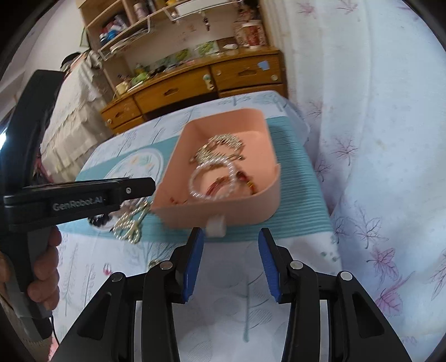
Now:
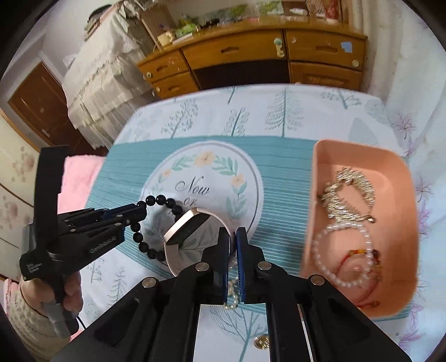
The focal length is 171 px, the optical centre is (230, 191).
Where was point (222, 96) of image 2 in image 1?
[152, 124]
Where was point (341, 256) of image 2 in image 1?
[211, 183]
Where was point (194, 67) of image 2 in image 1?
[145, 111]
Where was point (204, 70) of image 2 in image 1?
[153, 112]
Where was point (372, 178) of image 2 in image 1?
[245, 135]
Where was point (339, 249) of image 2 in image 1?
[211, 180]
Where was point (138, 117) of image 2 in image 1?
[98, 150]
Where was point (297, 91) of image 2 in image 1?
[202, 106]
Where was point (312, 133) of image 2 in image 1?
hidden
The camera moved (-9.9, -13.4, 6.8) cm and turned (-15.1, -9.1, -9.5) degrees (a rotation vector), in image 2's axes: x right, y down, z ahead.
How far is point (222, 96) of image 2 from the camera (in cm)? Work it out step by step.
Same point in image 1: (152, 124)
Lens distortion: too large to triangulate
Depth ≈ 32.1 cm
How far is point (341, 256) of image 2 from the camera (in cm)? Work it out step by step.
Same point in image 1: (211, 183)
Lens distortion: too large to triangulate
Depth ≈ 14.2 cm
